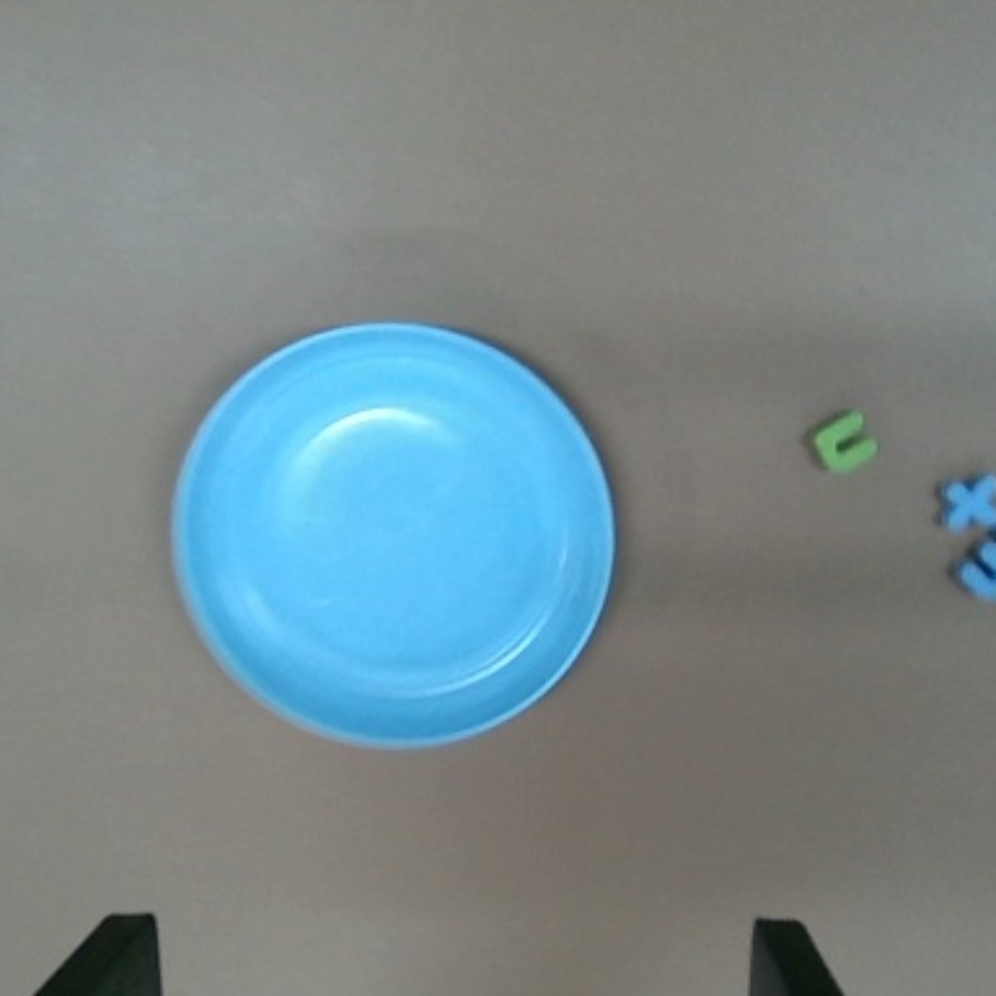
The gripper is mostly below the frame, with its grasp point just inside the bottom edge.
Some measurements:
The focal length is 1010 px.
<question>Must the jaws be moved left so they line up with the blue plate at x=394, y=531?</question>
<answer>yes</answer>
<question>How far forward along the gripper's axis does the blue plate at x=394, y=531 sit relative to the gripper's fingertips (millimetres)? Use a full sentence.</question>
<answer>In the gripper's forward direction, the gap from the tips to the blue plate at x=394, y=531 measures 321 millimetres.</answer>
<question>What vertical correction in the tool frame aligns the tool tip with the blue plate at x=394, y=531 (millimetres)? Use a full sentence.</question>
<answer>The gripper's vertical error to the blue plate at x=394, y=531, expressed in its own frame, is 65 millimetres up.</answer>
